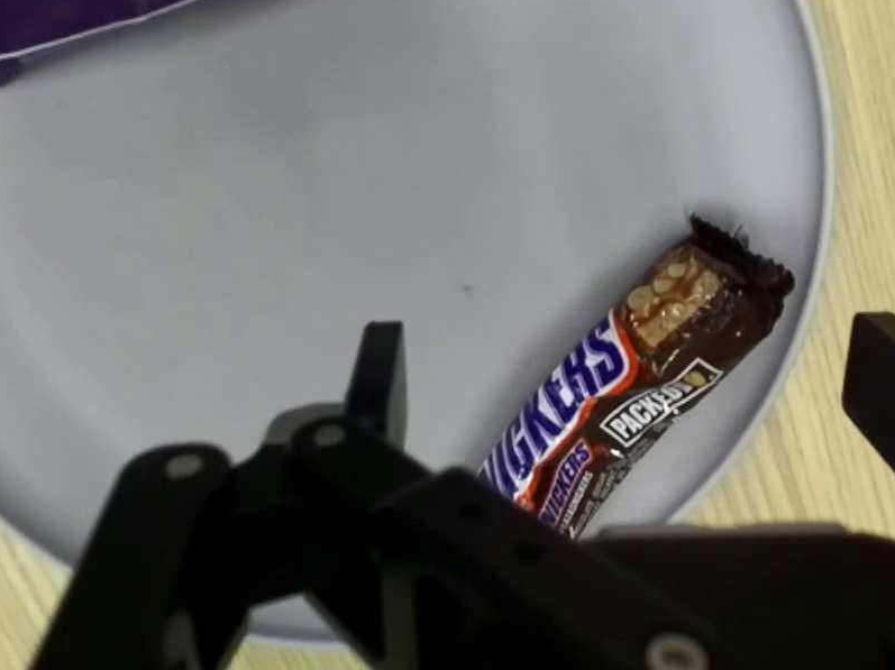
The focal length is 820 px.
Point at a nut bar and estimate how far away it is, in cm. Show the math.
Location: (702, 309)
Edge pixels: (588, 333), (678, 415)
Span in pixels = sqrt((678 - 588)^2 + (415 - 333)^2) = 122 px
Physical span: about 3.2 cm
Distance from the camera = focal length * physical span / span in pixels = 820 * 3.2 / 122 = 21.5 cm
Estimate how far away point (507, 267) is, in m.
0.233
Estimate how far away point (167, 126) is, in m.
0.223
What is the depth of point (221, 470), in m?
0.105
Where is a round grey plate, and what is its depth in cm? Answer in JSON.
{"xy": [412, 138], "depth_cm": 22.5}
